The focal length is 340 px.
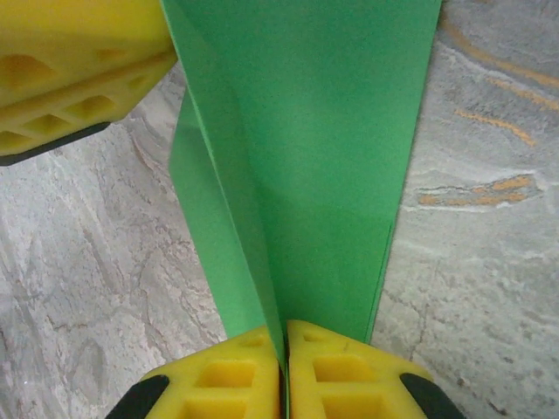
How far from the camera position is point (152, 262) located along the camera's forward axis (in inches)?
5.70

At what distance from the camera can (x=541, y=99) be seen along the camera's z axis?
0.072 metres

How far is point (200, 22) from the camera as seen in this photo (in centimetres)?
10.1

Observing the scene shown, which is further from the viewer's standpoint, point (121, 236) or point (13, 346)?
point (13, 346)

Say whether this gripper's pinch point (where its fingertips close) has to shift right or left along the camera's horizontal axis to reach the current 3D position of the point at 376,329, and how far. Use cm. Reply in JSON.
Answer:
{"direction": "right", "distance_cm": 2.4}

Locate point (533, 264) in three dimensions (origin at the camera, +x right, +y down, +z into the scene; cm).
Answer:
(5.3, 1.1, 7.0)

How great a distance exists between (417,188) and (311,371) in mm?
50

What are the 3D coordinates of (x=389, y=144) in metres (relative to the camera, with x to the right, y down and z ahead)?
(0.028, -0.017, 0.087)

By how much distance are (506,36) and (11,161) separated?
0.429ft

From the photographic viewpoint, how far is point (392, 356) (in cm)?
7.0

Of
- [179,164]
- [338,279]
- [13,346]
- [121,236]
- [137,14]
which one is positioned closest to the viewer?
[137,14]

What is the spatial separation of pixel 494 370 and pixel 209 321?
3.44 inches

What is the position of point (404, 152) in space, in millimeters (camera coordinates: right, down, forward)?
(31, -15, 86)

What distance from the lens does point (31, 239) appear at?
222 millimetres

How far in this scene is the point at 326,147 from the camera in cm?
9.2

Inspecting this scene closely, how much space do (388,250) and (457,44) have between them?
54 millimetres

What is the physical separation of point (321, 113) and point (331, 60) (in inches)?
0.55

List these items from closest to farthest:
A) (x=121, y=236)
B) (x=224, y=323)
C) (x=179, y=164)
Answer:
1. (x=224, y=323)
2. (x=179, y=164)
3. (x=121, y=236)

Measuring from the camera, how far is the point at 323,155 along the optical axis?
9.3cm

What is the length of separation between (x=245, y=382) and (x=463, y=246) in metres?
0.057

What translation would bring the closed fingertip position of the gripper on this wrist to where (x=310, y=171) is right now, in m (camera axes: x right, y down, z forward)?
(0.007, -0.046, 0.001)

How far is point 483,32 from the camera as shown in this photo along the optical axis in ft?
0.262

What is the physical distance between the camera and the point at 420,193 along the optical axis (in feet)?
0.278

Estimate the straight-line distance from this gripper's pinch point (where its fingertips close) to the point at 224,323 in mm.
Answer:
32

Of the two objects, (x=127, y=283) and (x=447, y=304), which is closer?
(x=447, y=304)

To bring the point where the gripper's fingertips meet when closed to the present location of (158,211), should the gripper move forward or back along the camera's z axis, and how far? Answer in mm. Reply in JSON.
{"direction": "forward", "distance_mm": 52}

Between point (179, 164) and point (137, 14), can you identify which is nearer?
point (137, 14)
